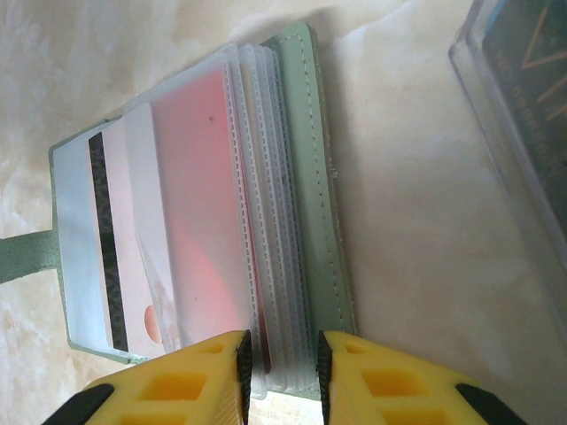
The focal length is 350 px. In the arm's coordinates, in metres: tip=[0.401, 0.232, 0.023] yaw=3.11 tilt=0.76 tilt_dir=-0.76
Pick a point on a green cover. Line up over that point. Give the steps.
Green cover: at (310, 177)
Spot straight below the gripper: (285, 347)
Gap right in the picture ≈ 0.007 m
Gap up in the picture ≈ 0.045 m
Picture right, in the arm's axes = (cos(yaw), sin(yaw)) = (cos(3.11), sin(3.11)) = (-1.000, 0.032)
Picture up, in the arm's axes = (-sin(yaw), cos(yaw)) = (-0.032, -1.000)
Move = gap right × picture right + gap up × picture up = 0.007 × (-1.000, 0.032) + 0.045 × (-0.032, -1.000) = (-0.008, -0.045) m
Goal = tip + move = (0.401, 0.232) + (-0.008, -0.045) = (0.393, 0.187) m
Distance to move = √((-0.008)² + (-0.045)²) = 0.046 m
Lined up already (within 0.02 m)? 0.046 ≥ 0.02, so no
